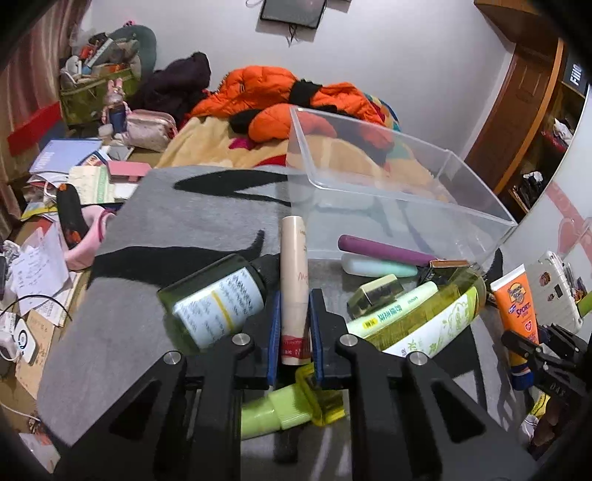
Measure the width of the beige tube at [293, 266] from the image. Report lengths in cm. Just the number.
1.5
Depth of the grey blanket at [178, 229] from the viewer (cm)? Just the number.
16.9
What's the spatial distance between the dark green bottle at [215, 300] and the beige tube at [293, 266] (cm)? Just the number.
4.4
